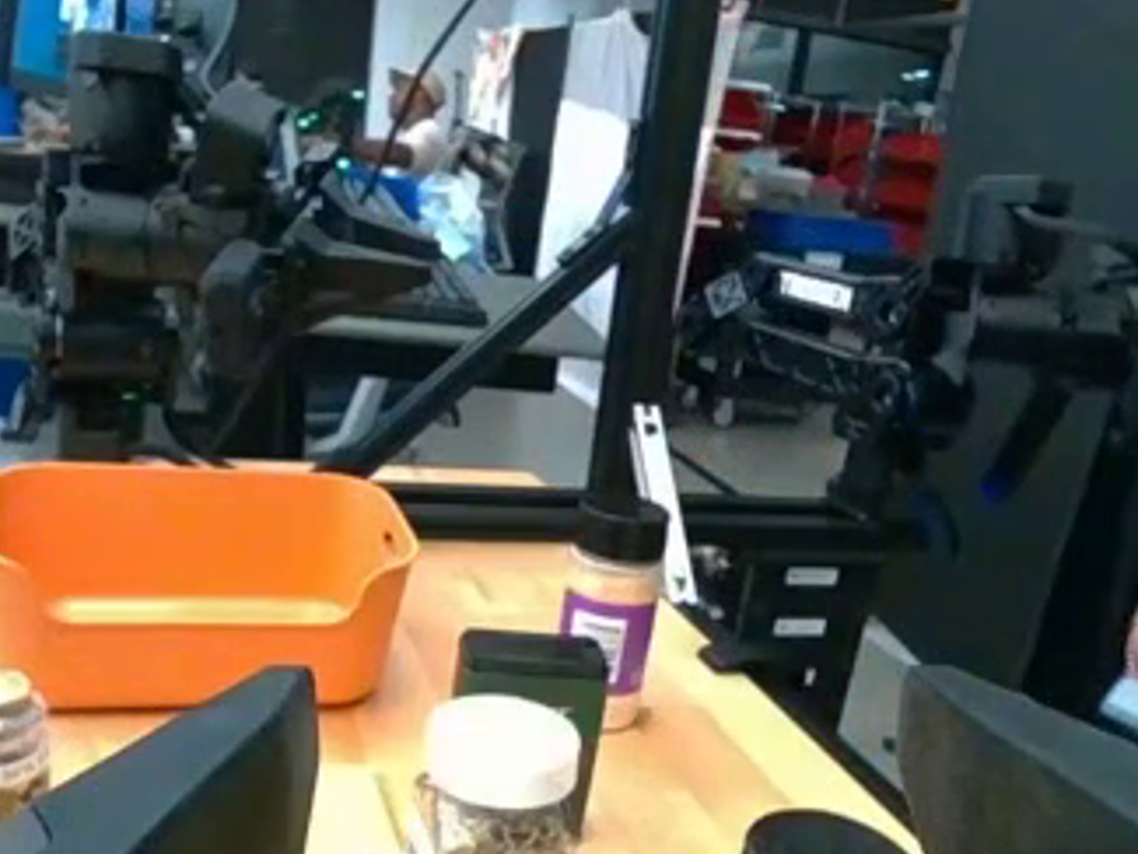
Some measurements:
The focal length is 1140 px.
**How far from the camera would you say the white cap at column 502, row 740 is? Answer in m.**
0.320 m

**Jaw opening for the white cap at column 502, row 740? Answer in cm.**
4.3 cm

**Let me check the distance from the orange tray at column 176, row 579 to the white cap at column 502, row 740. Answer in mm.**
371 mm

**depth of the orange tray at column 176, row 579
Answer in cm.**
64.1 cm

